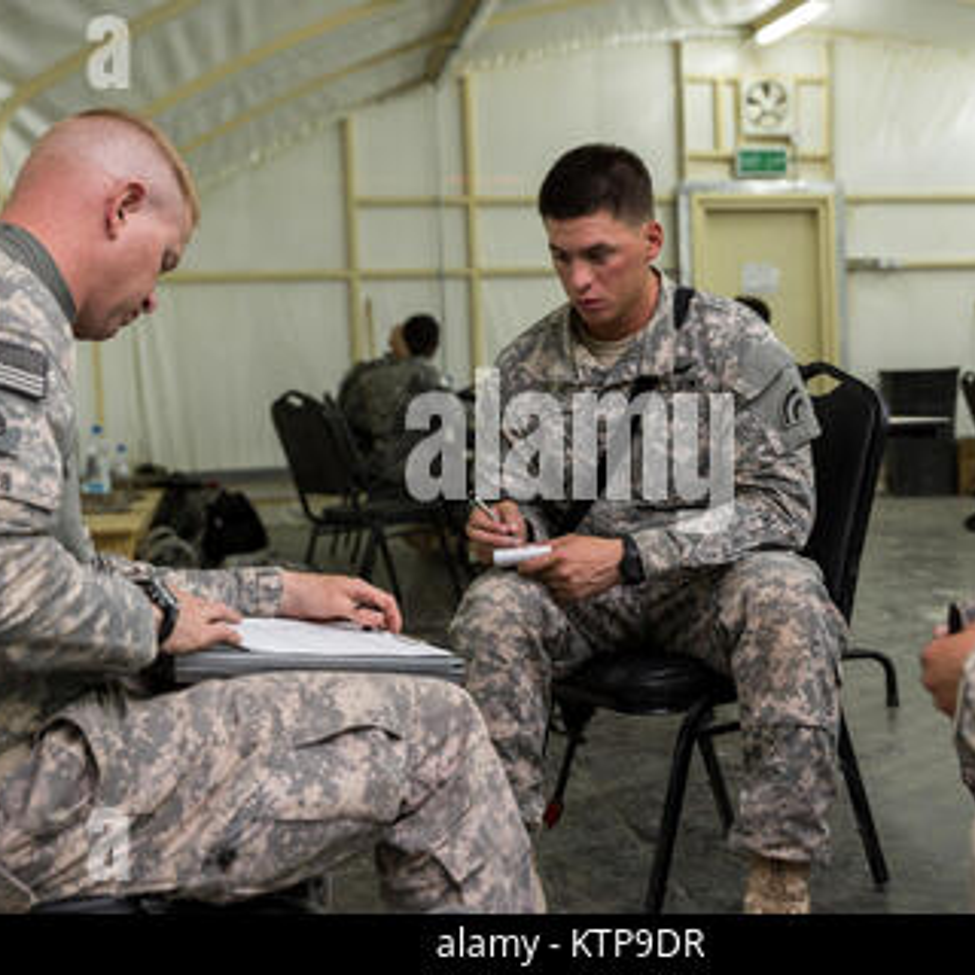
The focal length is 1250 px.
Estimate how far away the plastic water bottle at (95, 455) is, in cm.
466.8
